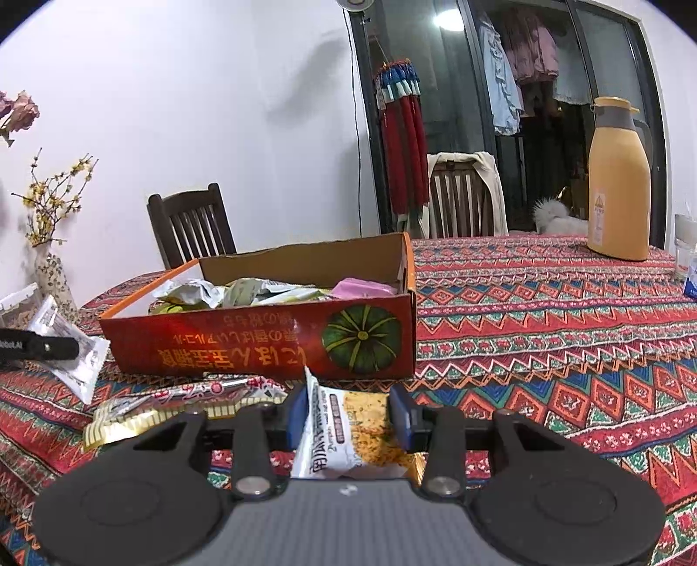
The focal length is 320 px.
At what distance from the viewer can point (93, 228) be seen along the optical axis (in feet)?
2.10

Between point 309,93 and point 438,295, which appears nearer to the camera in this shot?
point 438,295

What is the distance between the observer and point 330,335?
238mm

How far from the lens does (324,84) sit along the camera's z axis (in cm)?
159.9

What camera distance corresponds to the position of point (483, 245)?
59.3cm

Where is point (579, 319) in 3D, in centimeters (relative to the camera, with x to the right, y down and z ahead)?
(24.7, 0.5, 28.4)

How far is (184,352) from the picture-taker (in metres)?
0.27

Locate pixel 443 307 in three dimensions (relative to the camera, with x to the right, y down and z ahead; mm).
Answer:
(107, -9, 359)

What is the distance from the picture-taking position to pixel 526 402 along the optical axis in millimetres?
198

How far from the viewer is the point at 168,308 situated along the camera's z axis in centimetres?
31.4

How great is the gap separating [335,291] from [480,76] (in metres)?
2.08

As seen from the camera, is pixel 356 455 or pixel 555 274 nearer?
pixel 356 455

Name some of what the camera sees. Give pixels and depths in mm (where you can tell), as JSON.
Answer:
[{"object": "red cardboard box", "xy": [262, 344], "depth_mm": 251}, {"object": "orange thermos", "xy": [619, 183]}, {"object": "glass", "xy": [686, 248]}]

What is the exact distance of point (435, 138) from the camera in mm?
1782

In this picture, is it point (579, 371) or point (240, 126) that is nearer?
point (579, 371)

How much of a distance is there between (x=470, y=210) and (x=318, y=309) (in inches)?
60.24

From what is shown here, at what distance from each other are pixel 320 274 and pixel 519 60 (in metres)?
3.06

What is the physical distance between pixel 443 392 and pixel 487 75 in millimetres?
2523
